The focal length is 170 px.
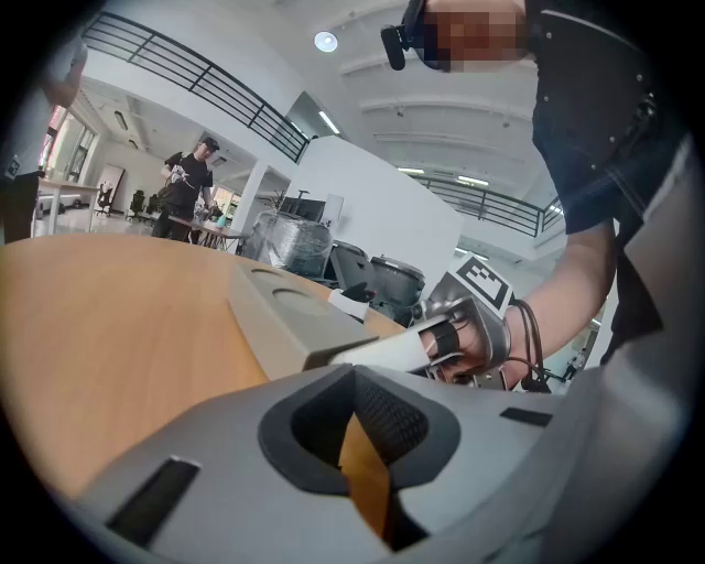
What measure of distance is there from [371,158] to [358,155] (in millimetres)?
424

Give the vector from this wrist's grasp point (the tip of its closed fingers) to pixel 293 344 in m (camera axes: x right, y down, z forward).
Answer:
(-0.067, 0.009, 0.039)

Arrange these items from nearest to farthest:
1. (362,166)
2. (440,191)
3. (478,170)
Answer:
(362,166) < (440,191) < (478,170)

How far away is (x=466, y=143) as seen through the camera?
4.781 metres

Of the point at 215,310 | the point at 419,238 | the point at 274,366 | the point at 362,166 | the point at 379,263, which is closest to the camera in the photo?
the point at 274,366

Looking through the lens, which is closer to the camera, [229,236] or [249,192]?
[229,236]

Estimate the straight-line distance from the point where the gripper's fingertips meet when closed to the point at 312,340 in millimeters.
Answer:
71

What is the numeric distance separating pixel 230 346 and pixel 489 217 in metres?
5.935

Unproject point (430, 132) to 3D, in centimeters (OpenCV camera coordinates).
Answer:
(314.3, -611.2, 518.4)

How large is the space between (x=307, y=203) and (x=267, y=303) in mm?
3899

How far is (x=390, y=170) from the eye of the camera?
318.1cm

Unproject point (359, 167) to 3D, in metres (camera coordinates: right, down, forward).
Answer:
(0.127, -2.693, 3.552)

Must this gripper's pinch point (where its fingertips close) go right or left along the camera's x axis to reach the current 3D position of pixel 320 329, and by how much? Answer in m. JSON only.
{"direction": "left", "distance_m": 0.049}

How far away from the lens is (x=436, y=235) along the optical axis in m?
2.718

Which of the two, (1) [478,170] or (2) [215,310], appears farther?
(1) [478,170]

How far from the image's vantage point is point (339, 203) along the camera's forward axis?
3.060 metres

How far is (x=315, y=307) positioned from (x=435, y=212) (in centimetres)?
318.8

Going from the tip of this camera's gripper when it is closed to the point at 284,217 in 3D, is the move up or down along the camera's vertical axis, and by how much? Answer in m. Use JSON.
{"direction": "up", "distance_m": 0.648}

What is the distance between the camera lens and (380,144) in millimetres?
7109

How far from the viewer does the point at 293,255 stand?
143.1cm

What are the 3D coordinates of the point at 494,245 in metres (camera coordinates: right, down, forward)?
(3.748, -0.929, 3.638)

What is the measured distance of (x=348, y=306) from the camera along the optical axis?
0.567 metres

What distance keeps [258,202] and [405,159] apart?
28.003ft

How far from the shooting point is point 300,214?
139.72 inches

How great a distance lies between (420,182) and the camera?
16.289 feet

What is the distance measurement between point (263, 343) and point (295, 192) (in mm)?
5378
